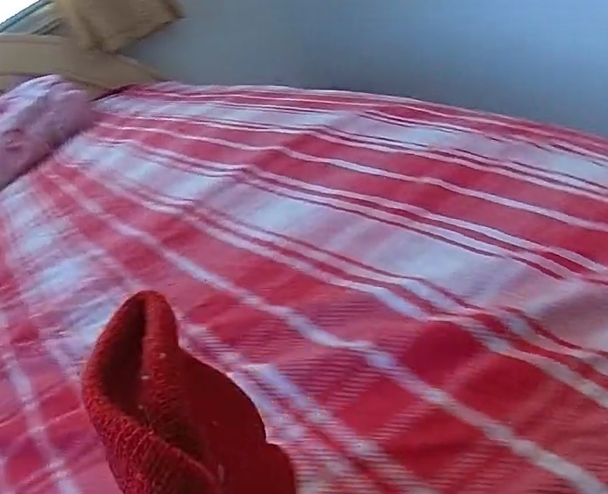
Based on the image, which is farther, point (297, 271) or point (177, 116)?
point (177, 116)

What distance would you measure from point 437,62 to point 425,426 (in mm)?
1376

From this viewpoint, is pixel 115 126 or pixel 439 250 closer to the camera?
pixel 439 250

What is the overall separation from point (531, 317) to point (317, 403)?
4.69 inches

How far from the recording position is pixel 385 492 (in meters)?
0.197

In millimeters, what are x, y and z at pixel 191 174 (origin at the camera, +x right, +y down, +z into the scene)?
(-127, -87, 616)

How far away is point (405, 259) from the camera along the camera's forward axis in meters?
0.332

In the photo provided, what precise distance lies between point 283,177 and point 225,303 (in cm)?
18.1

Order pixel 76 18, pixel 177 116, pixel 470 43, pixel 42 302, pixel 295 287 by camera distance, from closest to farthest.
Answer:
pixel 295 287
pixel 42 302
pixel 177 116
pixel 470 43
pixel 76 18

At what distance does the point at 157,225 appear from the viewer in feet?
1.700

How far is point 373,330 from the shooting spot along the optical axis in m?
0.287

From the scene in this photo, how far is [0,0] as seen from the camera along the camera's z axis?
4.871ft

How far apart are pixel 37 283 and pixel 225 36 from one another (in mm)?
1522

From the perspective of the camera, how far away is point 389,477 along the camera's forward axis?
20.3cm

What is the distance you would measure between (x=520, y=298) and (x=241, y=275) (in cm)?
20.0

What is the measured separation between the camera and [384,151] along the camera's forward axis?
490 mm

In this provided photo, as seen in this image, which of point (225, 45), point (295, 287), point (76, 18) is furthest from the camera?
point (225, 45)

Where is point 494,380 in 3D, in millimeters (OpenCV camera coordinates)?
(89, 55, 230)

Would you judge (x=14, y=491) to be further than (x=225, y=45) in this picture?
No

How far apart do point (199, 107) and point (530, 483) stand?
2.834ft

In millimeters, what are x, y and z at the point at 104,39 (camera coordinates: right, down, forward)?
(-574, -689, 1530)

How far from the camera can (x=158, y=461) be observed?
95mm

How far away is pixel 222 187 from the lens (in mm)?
539
